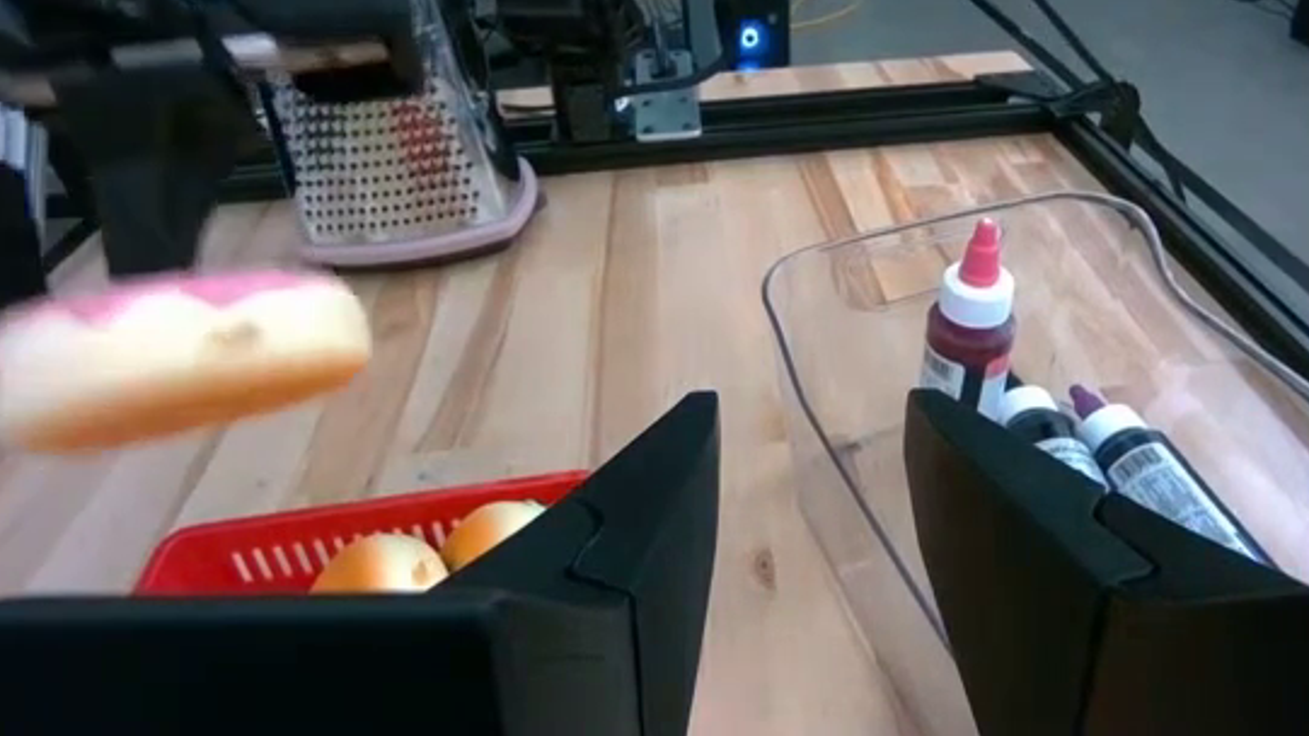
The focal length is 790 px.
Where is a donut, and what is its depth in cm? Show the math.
Pixel: (143, 361)
Edge pixels: (157, 276), (187, 428)
Apparent span = sqrt((187 - 157)^2 + (428 - 276)^2) = 155 px
Real span: about 3.5 cm
Depth = focal length * real span / apparent span = 790 * 3.5 / 155 = 17.8 cm
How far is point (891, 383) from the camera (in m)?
0.405
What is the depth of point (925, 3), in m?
3.611
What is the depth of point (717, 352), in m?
0.432
